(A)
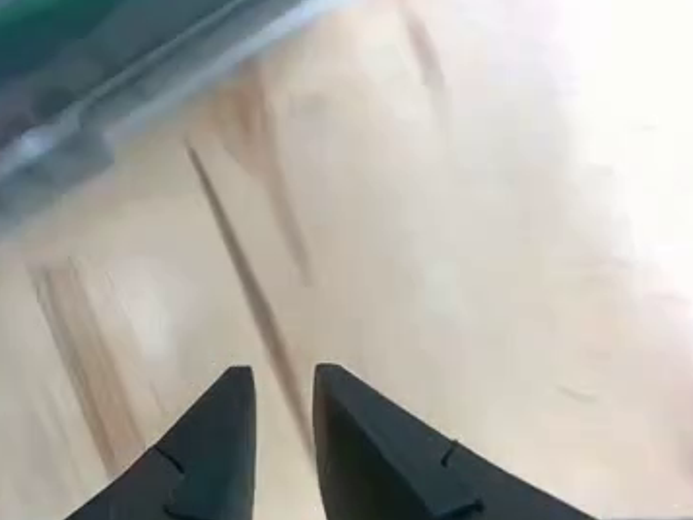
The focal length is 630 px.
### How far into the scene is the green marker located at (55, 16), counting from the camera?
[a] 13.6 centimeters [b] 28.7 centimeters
[a] 13.6 centimeters

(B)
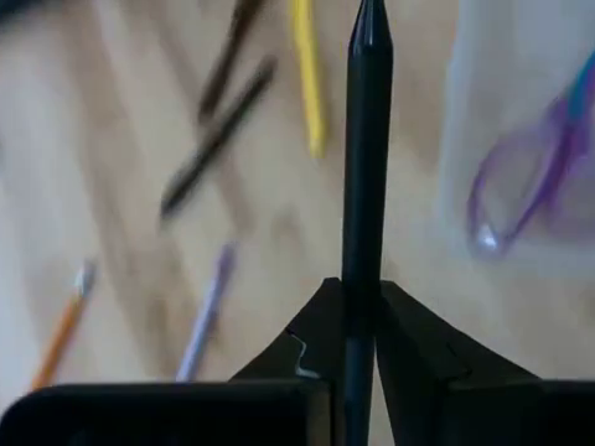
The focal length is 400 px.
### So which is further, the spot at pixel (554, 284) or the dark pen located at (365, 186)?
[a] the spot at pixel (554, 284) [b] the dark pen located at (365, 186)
[a] the spot at pixel (554, 284)

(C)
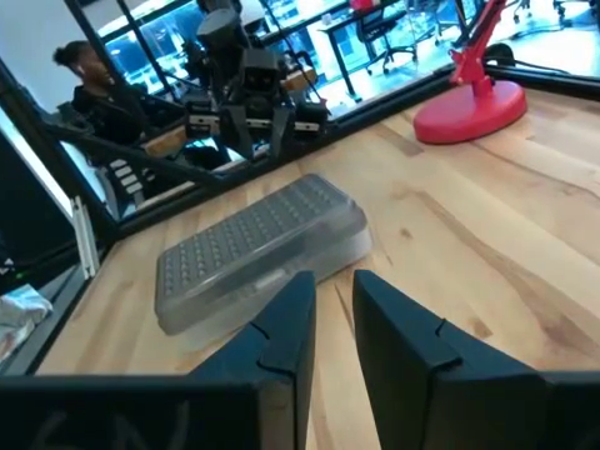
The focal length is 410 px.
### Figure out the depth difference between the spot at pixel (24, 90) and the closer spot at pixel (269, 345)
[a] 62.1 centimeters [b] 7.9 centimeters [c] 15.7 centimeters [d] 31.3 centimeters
[a] 62.1 centimeters

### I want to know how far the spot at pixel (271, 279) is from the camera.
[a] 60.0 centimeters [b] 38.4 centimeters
[b] 38.4 centimeters

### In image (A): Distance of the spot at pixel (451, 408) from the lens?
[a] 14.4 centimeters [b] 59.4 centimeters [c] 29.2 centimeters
[a] 14.4 centimeters

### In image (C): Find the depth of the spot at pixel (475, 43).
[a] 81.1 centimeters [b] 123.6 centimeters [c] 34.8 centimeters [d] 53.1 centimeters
[d] 53.1 centimeters

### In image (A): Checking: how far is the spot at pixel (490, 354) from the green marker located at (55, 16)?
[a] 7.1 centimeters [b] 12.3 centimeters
[b] 12.3 centimeters

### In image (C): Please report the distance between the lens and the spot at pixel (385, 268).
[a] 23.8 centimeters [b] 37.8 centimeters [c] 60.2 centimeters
[b] 37.8 centimeters

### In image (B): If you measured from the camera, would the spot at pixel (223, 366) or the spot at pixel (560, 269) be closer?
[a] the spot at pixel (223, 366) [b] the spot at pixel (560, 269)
[b] the spot at pixel (560, 269)

